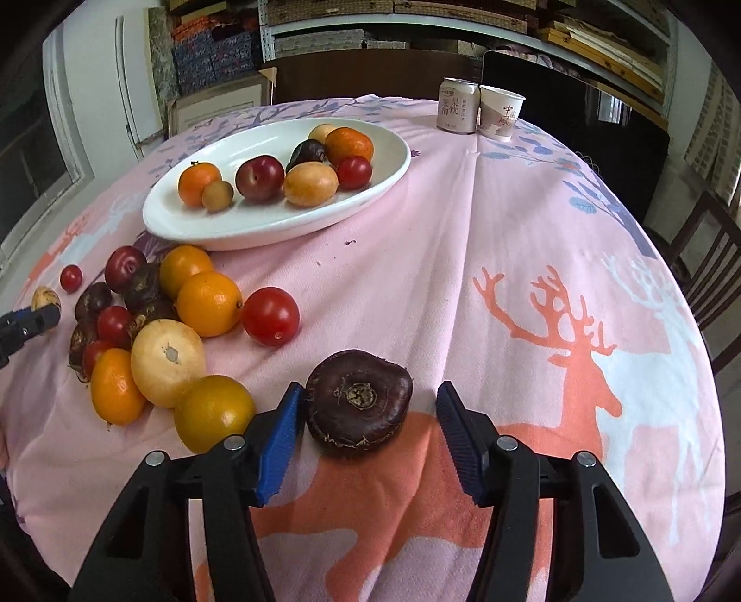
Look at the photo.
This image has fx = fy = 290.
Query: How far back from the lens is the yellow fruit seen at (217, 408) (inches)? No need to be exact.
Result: The camera is 4 inches from the yellow fruit seen at (217, 408).
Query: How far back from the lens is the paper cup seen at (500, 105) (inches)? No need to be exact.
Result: The camera is 12 inches from the paper cup seen at (500, 105).
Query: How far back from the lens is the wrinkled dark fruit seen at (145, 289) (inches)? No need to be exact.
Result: The camera is 6 inches from the wrinkled dark fruit seen at (145, 289).
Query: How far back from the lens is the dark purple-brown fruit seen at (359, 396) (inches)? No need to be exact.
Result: The camera is 4 inches from the dark purple-brown fruit seen at (359, 396).
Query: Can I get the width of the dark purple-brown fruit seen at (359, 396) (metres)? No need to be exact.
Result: About 0.04 metres across.
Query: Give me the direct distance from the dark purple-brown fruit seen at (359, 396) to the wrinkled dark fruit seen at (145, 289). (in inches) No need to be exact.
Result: roughly 6 inches
